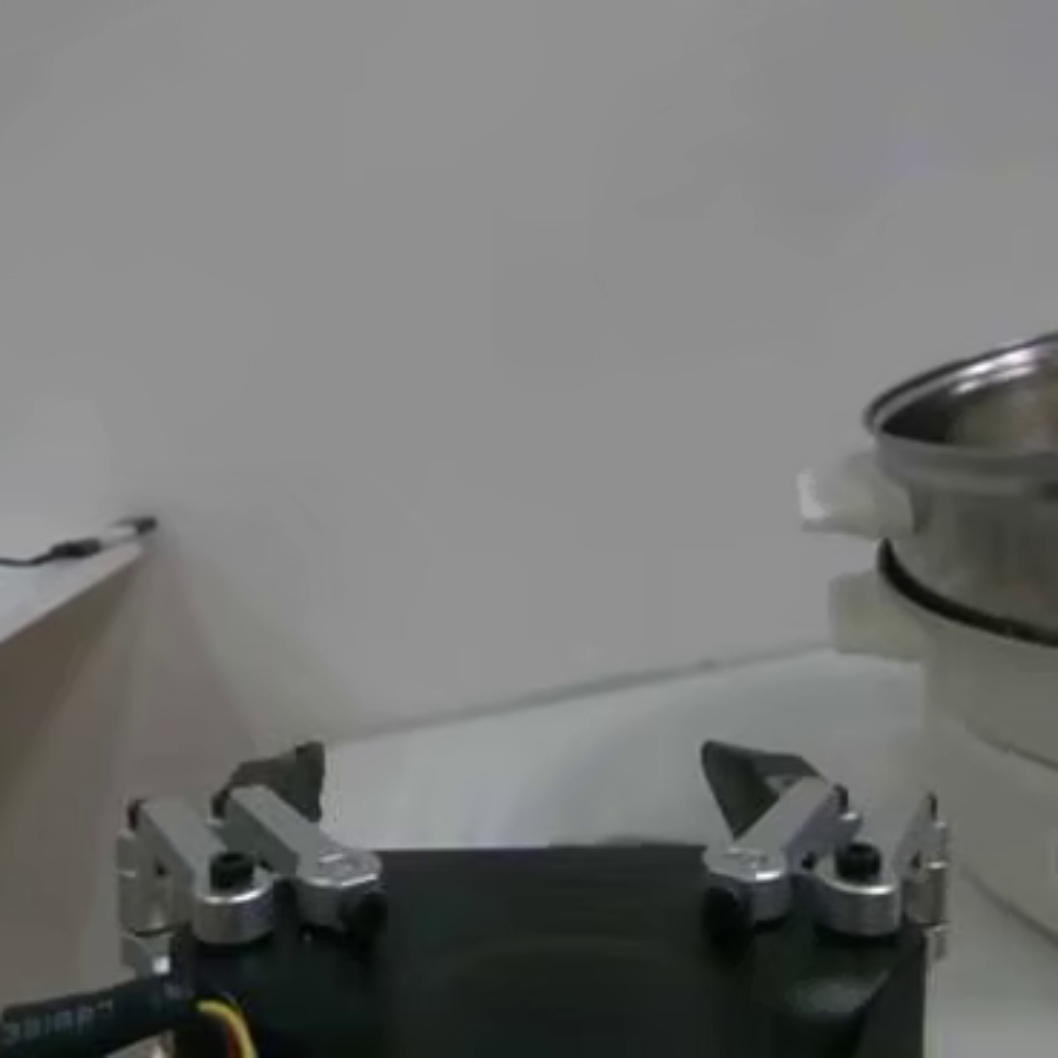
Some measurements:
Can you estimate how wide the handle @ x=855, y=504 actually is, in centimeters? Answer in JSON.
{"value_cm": 4.5}
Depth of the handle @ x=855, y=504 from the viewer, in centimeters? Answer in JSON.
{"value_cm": 41.7}
